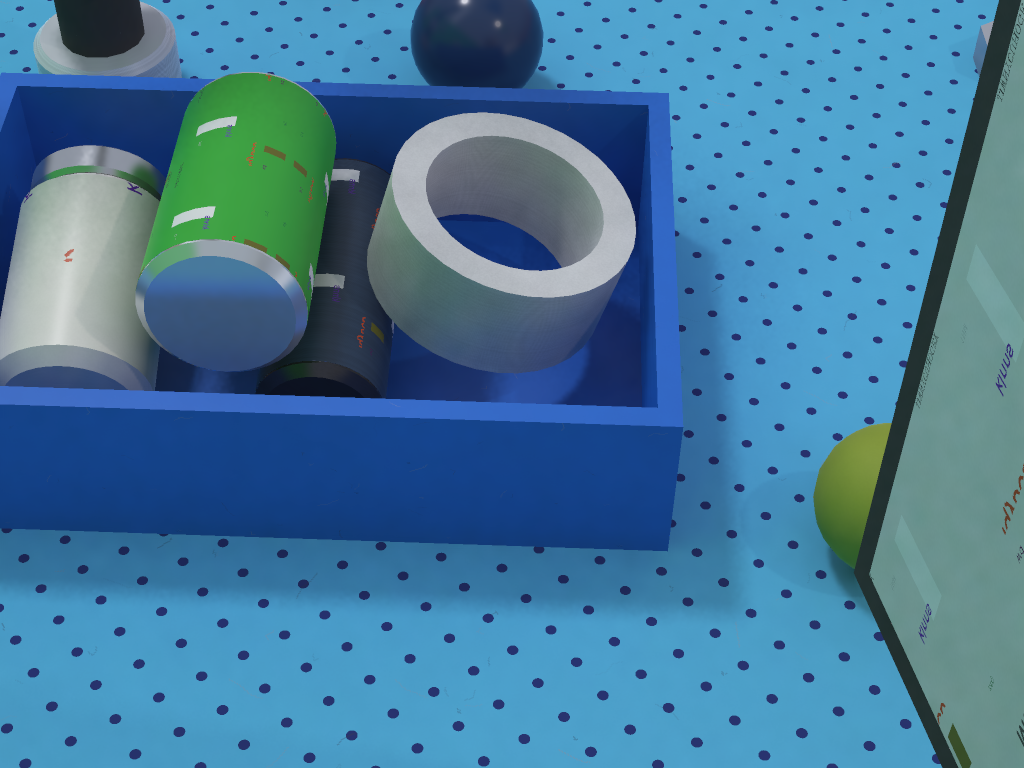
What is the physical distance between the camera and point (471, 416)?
25.86 inches

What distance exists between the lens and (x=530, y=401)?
76.0 centimetres

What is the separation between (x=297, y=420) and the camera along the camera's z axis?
0.659 metres

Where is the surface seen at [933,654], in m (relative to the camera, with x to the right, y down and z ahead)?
(0.111, 0.071, 0.464)

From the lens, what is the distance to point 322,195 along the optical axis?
721 mm

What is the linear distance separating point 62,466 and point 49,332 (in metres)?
0.054

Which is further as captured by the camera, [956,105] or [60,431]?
[956,105]

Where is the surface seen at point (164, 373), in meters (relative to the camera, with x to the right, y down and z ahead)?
(-0.151, -0.005, 0.769)

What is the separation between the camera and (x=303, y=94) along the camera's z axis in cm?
74.1

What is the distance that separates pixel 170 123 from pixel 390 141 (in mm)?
100

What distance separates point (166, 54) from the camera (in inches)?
34.57

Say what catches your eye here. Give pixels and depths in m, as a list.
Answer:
- ball (477, 42): 0.854 m
- jar (81, 274): 0.710 m

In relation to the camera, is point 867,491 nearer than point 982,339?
No

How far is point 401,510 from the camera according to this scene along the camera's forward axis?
0.696 metres

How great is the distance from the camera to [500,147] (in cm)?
75.3

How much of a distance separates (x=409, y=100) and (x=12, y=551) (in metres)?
0.260

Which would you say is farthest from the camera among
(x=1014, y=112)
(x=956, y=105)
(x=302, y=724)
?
(x=956, y=105)

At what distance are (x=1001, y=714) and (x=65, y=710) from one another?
36.6 centimetres
